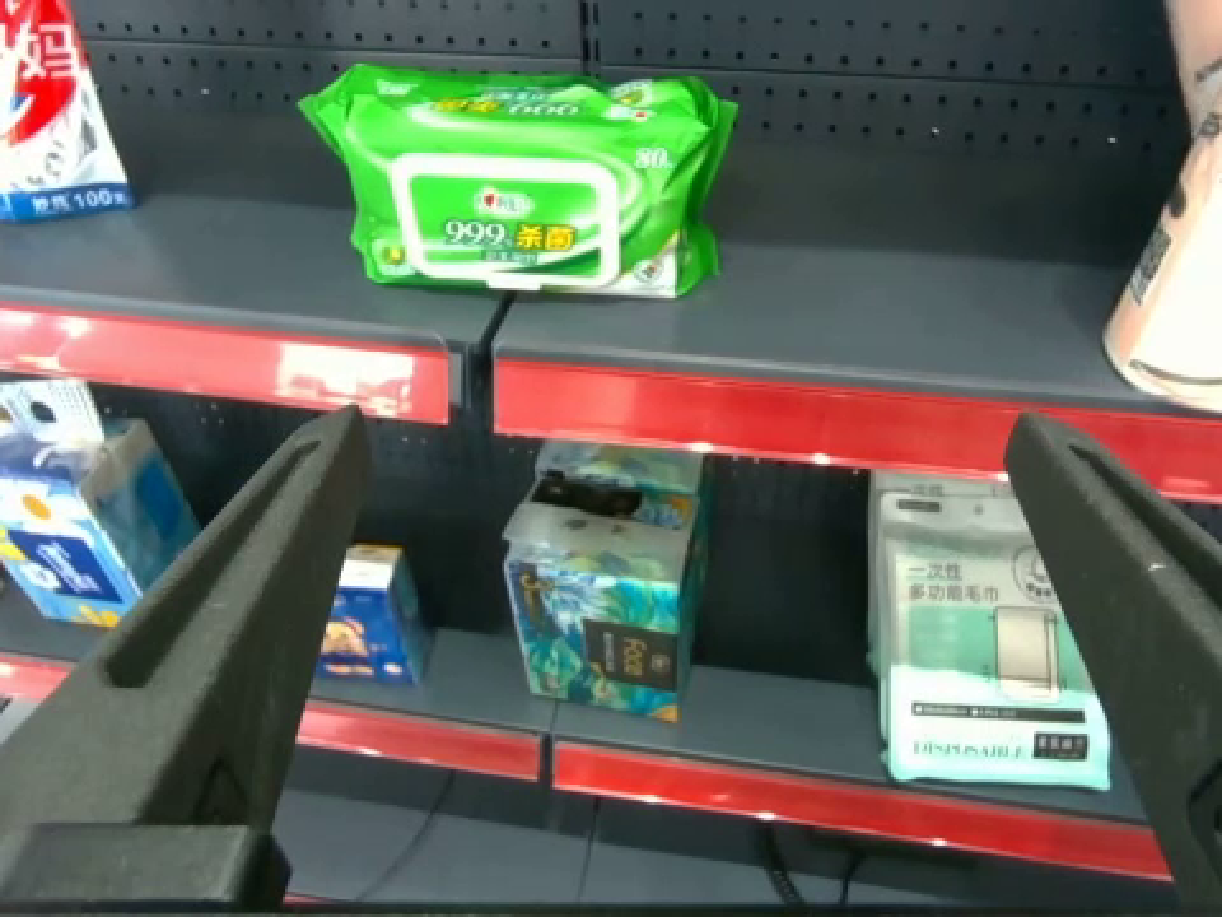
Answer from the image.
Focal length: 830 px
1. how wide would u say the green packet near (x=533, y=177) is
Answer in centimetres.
Roughly 11.3 cm
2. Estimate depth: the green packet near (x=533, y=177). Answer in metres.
Roughly 0.410 m
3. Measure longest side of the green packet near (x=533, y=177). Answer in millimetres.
Roughly 184 mm
